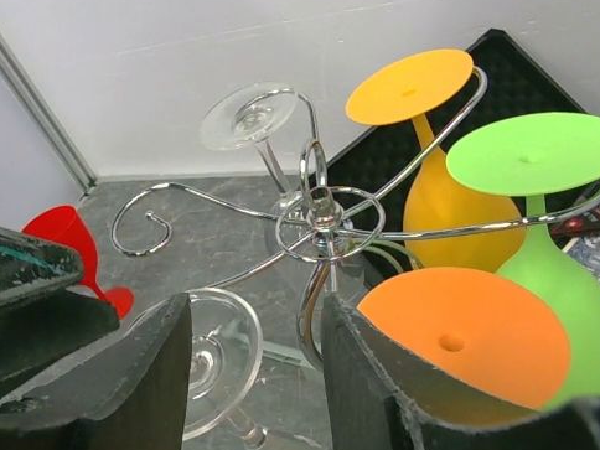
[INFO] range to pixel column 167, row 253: 82 cm
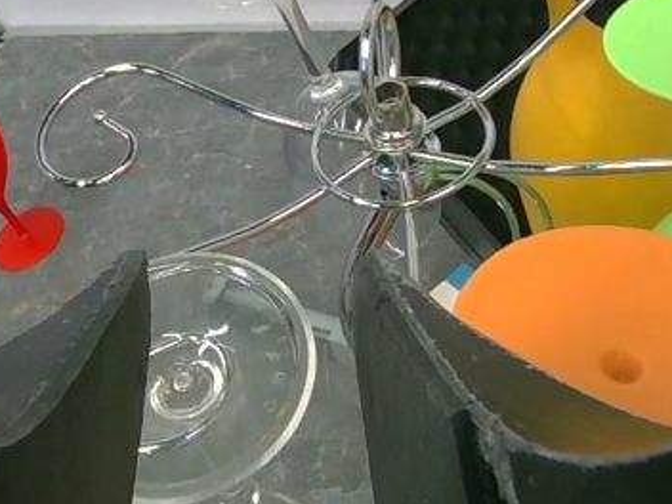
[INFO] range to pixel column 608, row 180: 28 cm
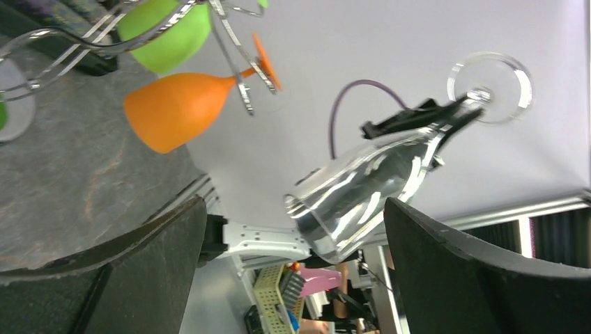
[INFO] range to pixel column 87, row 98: 50 cm
